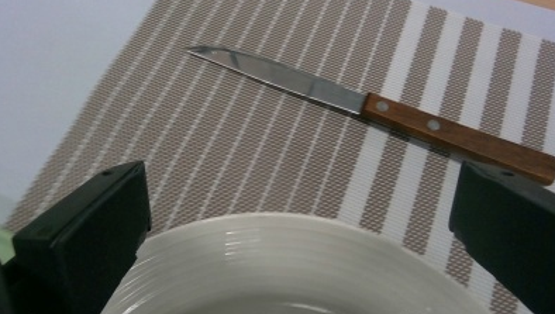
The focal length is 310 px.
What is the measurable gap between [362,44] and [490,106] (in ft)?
0.262

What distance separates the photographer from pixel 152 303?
11.3 centimetres

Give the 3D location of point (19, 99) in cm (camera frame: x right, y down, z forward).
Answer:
(-14.8, -3.3, 17.0)

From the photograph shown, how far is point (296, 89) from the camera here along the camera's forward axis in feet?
0.570

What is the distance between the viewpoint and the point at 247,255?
0.384 ft

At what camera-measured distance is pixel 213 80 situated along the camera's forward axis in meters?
0.176

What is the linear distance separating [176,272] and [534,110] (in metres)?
0.203

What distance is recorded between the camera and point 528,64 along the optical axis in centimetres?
18.2

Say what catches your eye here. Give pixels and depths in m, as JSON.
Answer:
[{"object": "striped placemat", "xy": [254, 145], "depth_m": 0.164}, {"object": "knife", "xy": [386, 111], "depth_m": 0.160}]

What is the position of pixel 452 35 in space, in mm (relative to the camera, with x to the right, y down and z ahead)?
(107, -74, 187)

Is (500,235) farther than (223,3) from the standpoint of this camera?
No

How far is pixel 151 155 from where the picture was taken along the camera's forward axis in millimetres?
161

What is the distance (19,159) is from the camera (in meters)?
0.159

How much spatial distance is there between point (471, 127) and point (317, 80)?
8.8cm

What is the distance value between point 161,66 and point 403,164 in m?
0.147

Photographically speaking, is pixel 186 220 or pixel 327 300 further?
pixel 186 220

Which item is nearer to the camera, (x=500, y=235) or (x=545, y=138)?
(x=500, y=235)

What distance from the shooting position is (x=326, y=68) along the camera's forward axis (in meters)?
0.179
